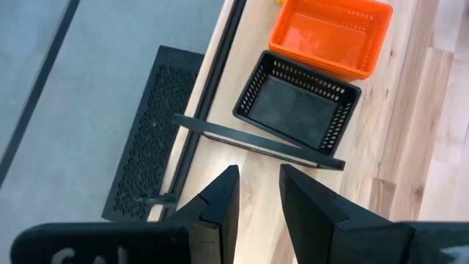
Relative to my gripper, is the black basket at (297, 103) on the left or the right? right
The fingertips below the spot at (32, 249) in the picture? no
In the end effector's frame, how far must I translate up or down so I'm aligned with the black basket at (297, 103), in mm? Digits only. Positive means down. 32
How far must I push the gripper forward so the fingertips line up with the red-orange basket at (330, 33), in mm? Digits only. 345
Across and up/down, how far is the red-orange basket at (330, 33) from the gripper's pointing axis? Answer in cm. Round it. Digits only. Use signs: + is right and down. 15, -8
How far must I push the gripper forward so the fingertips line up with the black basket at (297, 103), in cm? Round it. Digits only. 30
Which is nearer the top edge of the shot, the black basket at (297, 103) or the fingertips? the black basket at (297, 103)
